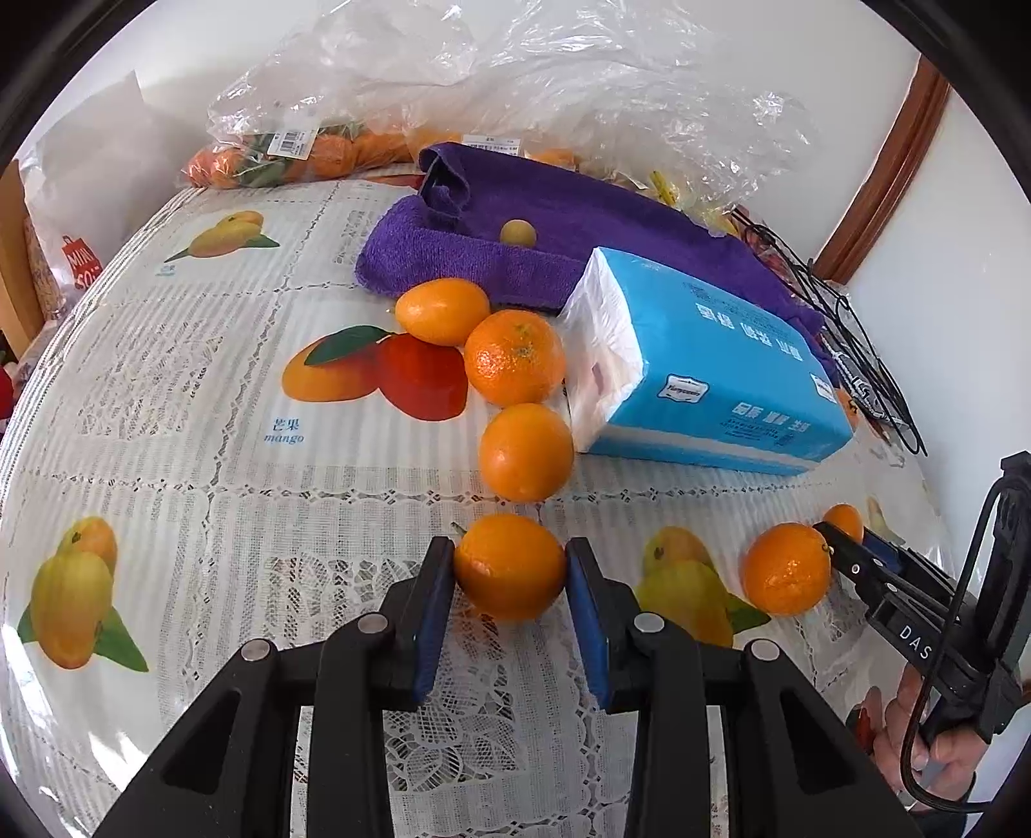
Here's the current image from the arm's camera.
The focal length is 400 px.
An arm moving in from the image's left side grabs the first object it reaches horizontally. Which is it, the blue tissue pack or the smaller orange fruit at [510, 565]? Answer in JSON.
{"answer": "the smaller orange fruit"}
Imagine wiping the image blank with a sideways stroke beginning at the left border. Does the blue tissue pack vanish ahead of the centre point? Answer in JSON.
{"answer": "no"}
